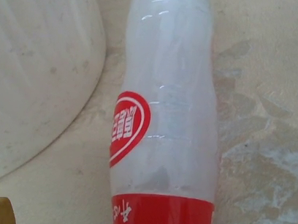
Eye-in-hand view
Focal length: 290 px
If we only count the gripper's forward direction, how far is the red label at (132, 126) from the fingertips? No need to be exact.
4 centimeters
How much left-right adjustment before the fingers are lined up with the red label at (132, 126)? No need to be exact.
Left by 1 centimeter
